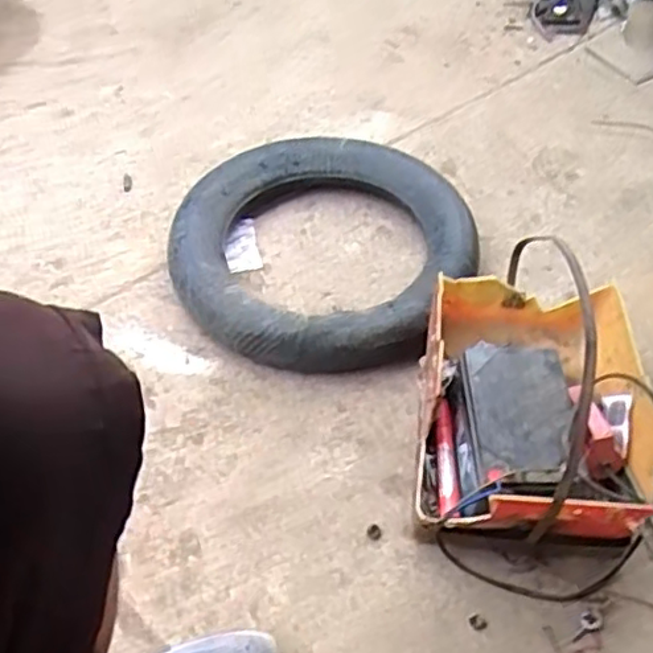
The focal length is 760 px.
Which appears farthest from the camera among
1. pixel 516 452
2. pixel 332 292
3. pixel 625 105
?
pixel 625 105

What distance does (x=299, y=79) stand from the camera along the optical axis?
123.1cm

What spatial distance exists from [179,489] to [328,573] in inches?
6.83

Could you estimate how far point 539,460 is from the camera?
0.674 meters

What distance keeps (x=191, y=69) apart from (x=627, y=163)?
70.2 cm

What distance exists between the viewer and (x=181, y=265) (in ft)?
2.942

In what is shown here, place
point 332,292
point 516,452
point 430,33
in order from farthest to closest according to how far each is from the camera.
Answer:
point 430,33 > point 332,292 > point 516,452

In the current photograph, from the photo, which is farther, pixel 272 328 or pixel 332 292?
pixel 332 292

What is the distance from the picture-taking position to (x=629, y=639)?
0.685 meters

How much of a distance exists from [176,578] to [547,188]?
2.333 feet

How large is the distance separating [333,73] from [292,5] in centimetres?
21.2

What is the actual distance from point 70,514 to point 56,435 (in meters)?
0.040

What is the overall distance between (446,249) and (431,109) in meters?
0.363

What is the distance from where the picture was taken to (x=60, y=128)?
1.169 metres

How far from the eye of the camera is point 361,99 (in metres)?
1.194

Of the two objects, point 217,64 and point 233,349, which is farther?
point 217,64

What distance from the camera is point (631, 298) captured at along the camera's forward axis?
93.5cm

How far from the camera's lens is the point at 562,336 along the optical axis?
836 mm

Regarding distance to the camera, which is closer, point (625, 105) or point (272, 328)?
point (272, 328)

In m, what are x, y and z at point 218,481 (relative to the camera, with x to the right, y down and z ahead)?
(-0.110, 0.158, 0.774)

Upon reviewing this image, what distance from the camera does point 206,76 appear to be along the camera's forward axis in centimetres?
124.9

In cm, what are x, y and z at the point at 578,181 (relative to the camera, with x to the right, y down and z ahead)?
(35.0, -20.1, 107.1)

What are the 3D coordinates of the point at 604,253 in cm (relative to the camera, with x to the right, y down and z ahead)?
(35.4, -9.3, 97.9)
